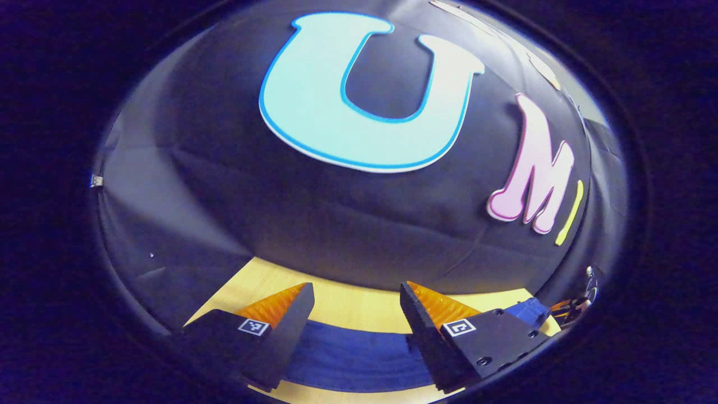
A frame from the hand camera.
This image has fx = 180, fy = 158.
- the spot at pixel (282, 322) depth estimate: 3 in
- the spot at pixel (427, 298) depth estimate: 4 in
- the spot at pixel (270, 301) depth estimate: 4 in
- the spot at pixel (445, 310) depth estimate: 3 in
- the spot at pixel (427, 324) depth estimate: 3 in
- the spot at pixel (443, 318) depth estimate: 3 in
